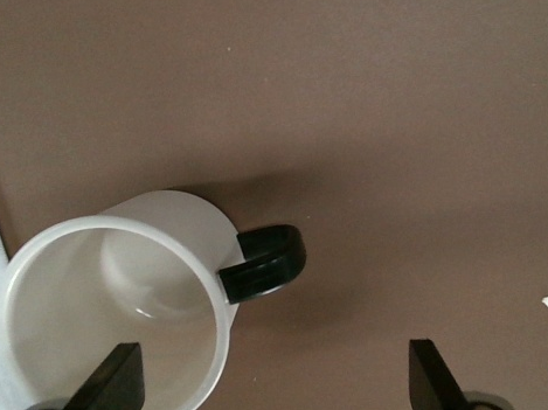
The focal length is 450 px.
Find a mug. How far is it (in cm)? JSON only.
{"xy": [154, 271], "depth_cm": 26.3}
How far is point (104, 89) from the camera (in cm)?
24.7
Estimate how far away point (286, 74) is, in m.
0.244
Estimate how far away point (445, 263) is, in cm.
26.0
